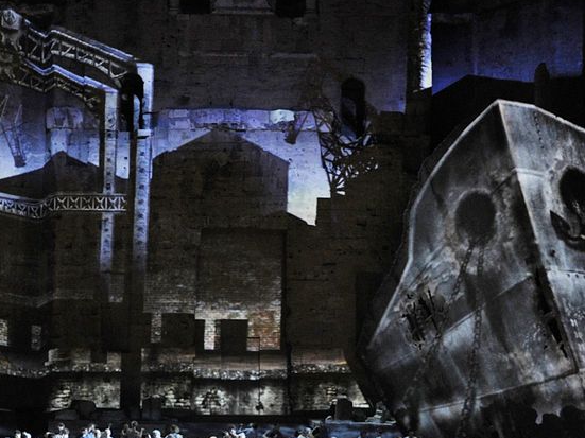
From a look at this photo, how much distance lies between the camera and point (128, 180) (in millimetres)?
28675

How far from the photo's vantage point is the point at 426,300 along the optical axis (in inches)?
810

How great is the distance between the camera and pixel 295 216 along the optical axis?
29.8 meters

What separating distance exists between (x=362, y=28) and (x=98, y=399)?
40.0 ft

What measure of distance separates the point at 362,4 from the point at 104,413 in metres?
13.1

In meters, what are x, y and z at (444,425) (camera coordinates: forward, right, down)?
(21.13, 2.86, 3.89)

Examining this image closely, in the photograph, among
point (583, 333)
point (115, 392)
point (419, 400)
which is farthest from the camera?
point (115, 392)

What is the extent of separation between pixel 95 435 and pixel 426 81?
48.3 feet

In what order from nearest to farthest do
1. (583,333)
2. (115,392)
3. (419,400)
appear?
(583,333) < (419,400) < (115,392)

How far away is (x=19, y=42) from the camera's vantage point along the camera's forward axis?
26903 mm

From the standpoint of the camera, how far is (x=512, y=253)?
18.1m

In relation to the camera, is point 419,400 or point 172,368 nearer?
point 419,400

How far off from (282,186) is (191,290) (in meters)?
3.72

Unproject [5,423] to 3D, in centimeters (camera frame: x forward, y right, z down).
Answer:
(2695, -694, 494)

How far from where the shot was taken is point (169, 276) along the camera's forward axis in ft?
94.9

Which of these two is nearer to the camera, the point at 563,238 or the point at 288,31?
the point at 563,238

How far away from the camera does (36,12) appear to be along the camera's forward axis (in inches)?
1220

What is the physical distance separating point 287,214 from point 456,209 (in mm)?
10928

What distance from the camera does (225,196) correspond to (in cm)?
2968

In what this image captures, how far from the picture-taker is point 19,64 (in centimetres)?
2708

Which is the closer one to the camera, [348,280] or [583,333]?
[583,333]

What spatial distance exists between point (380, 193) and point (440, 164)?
10.7 meters

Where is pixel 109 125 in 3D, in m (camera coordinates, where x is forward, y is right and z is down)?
(28.51, -4.57, -2.33)
